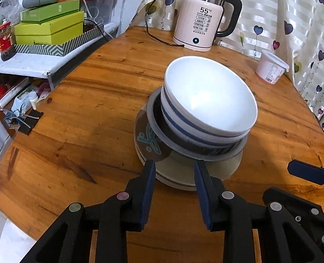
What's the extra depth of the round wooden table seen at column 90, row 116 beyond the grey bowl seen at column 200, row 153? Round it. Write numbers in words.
Nine centimetres
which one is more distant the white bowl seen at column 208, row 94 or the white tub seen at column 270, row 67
The white tub
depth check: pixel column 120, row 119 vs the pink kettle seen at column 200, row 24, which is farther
The pink kettle seen at column 200, row 24
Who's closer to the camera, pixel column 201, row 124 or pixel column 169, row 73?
Pixel column 201, row 124
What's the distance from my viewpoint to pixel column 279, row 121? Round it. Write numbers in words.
Thirty-two centimetres
